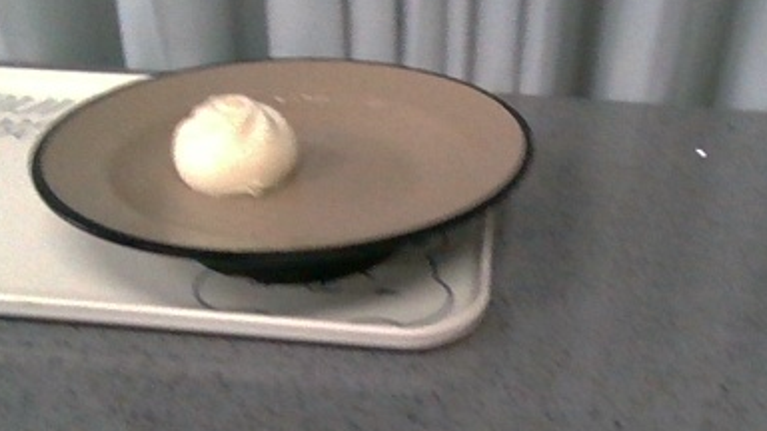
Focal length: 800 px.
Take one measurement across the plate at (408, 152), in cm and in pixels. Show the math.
Real size ≈ 20.8 cm
Opposite edges: (32, 170), (522, 170)
Size in pixels = 522 - 32 = 490 px
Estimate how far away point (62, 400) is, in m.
0.288
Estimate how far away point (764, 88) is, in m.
0.578
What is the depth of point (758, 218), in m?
0.432
